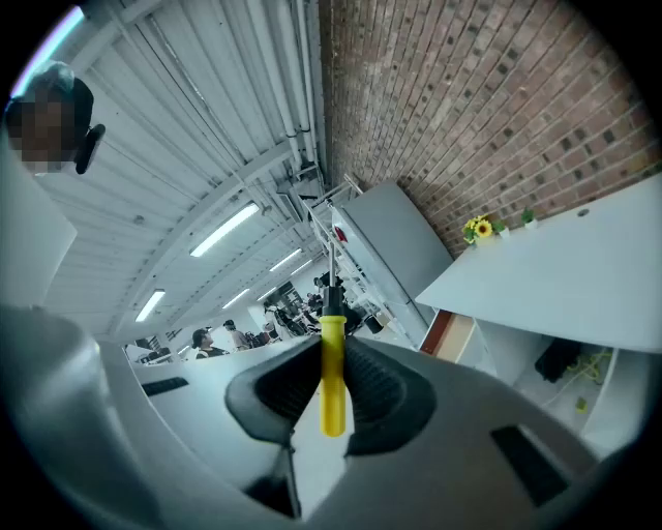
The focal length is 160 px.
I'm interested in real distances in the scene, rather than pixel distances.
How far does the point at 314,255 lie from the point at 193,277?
3.164 m

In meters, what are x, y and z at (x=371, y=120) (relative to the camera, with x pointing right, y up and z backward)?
(0.300, 1.053, -0.901)

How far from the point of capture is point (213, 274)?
10.925 feet

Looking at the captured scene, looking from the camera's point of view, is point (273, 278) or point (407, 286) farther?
point (273, 278)

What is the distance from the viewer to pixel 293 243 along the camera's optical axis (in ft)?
14.458

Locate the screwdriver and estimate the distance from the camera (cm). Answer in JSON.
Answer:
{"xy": [332, 365], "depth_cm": 10.0}

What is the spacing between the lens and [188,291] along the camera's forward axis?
3057mm

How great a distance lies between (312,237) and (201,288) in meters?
3.352

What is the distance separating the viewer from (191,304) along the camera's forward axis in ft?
10.808

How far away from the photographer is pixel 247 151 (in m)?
1.514

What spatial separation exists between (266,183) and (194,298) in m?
3.594

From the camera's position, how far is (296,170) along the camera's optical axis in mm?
1929

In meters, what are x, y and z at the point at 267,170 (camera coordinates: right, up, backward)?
(-0.804, 1.162, -1.717)

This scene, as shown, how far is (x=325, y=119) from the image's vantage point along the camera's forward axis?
132.3cm

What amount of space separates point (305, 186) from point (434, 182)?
1939mm

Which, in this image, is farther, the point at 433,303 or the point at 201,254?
the point at 201,254

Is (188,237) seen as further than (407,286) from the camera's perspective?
Yes

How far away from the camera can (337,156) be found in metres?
1.682
